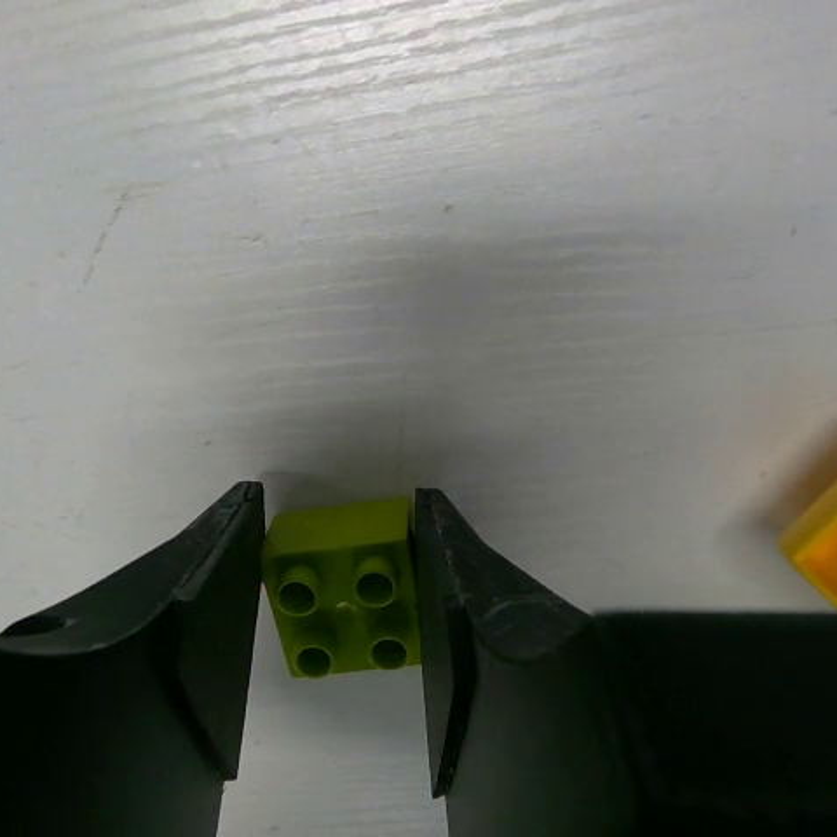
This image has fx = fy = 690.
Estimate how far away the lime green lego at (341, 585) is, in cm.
14.7
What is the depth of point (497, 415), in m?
0.145
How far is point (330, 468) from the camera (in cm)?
15.3
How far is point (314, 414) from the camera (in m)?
0.149
